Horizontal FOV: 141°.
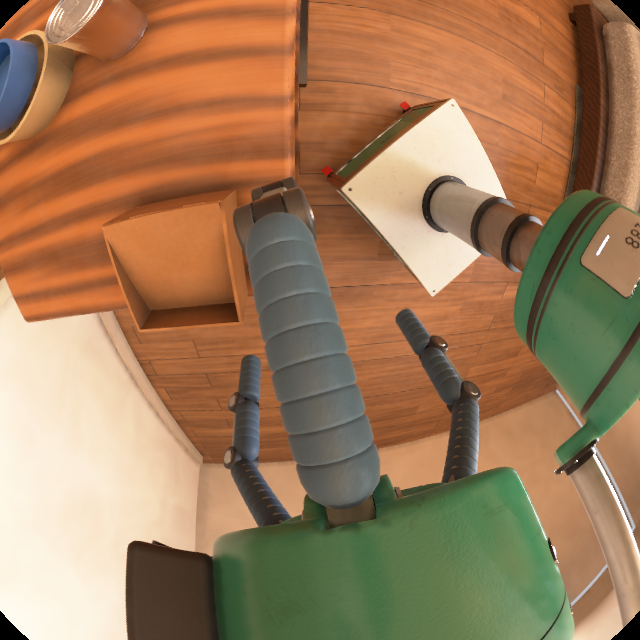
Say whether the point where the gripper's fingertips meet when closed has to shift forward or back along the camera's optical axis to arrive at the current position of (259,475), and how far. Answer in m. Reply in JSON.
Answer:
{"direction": "back", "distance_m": 0.055}

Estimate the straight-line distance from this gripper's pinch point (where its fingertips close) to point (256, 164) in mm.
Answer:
158

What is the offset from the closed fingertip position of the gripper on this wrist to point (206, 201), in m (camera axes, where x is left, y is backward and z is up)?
(0.086, -0.002, 0.081)

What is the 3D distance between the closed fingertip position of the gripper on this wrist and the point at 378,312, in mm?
1216

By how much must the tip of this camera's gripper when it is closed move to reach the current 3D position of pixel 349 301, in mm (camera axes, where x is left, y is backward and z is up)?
(-150, -1108, 79)

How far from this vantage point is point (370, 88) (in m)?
0.704

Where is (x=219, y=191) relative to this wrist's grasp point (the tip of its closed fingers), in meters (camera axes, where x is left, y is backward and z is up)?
(0.095, -0.047, 0.114)

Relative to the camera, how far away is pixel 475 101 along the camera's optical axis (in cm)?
72.4

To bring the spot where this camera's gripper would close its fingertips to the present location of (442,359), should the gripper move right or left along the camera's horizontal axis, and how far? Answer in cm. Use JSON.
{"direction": "right", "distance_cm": 7.8}

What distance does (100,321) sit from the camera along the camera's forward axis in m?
1.017

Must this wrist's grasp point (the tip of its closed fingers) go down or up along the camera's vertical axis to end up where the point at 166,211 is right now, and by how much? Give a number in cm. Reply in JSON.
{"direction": "up", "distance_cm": 7.3}

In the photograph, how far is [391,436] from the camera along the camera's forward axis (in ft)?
7.493

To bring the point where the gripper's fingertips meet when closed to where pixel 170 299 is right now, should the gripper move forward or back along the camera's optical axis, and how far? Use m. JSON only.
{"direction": "forward", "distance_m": 0.074}

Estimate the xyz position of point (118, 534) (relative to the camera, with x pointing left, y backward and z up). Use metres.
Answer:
(1.018, -0.704, -1.084)

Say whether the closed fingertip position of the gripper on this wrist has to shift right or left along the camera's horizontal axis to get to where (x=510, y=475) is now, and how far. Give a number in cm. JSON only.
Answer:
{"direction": "right", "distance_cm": 4.7}

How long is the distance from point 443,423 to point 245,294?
2715 millimetres

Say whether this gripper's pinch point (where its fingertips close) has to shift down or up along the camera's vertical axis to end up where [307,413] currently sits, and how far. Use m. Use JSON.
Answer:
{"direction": "down", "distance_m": 0.028}

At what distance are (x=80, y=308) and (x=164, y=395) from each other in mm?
1536

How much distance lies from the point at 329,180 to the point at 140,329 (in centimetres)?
80.0

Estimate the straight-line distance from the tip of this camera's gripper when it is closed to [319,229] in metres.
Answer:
0.942
